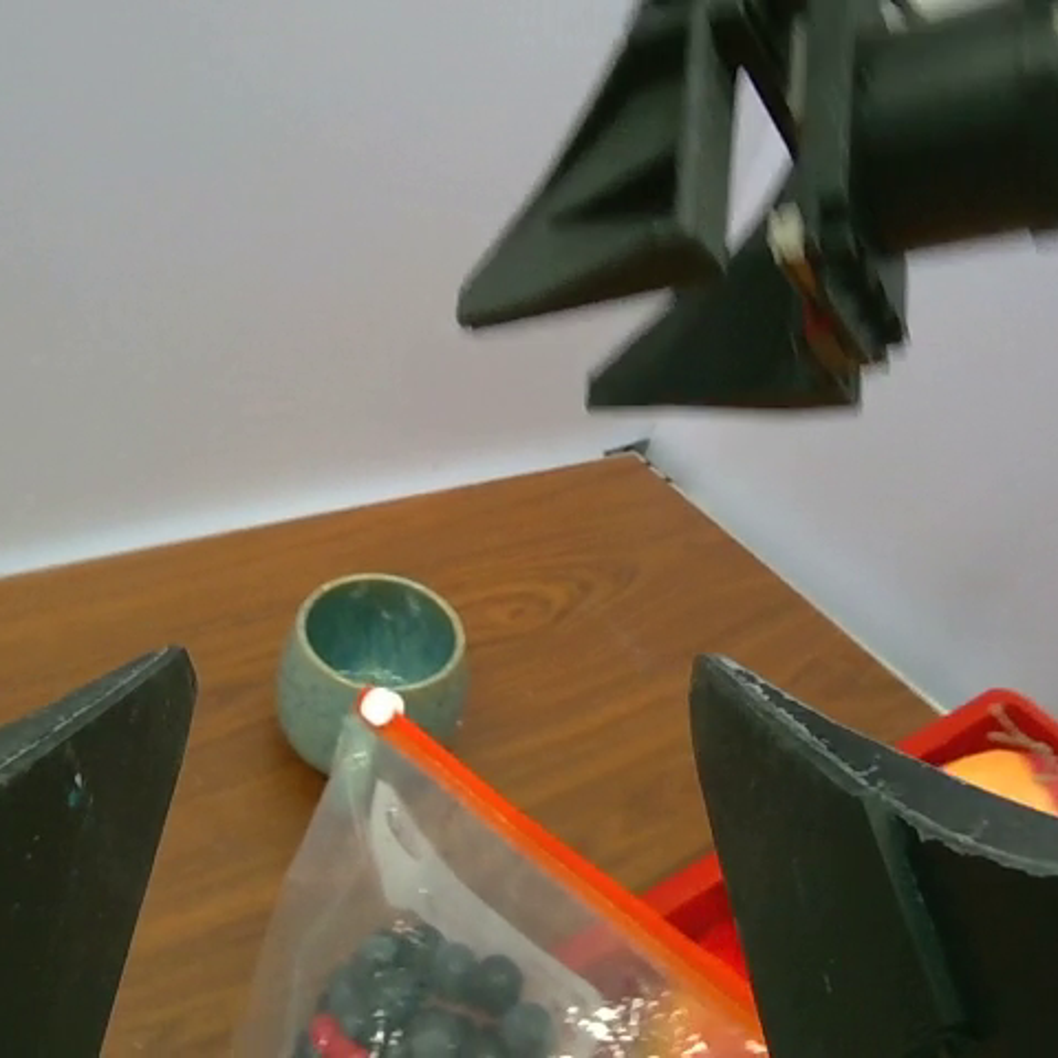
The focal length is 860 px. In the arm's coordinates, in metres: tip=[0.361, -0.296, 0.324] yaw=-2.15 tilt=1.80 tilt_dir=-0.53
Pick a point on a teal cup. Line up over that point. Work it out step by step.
Teal cup: at (371, 629)
Where the gripper would land: below the picture
Error right in the picture ≈ -0.009 m
Error up in the picture ≈ 0.294 m
Picture right, in the arm's axes = (cos(yaw), sin(yaw)) = (cos(-2.15), sin(-2.15)) = (-0.547, -0.837)
Picture up, in the arm's axes = (-sin(yaw), cos(yaw)) = (0.837, -0.547)
Move = error right * picture right + error up * picture up = -0.009 * (-0.547, -0.837) + 0.294 * (0.837, -0.547) = (0.251, -0.153) m
Goal = tip + move = (0.361, -0.296) + (0.251, -0.153) = (0.612, -0.449) m
Distance to move = sqrt(0.251^2 + (-0.153)^2) = 0.294 m
Lined up before the move (within 0.02 m)? 0.294 >= 0.02, so no
